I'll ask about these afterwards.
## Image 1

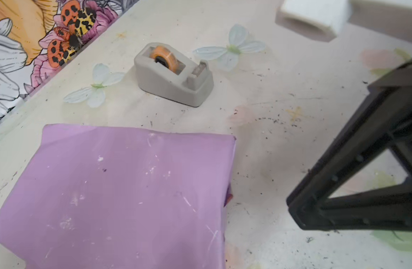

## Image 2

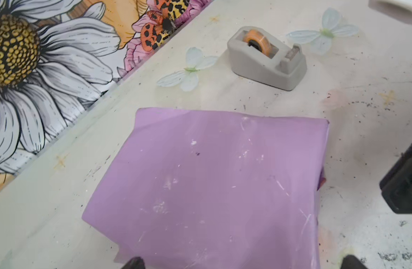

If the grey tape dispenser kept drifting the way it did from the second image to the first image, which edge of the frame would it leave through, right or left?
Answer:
Left.
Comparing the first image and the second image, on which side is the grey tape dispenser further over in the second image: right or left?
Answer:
Right.
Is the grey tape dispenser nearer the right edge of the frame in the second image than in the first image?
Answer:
Yes.
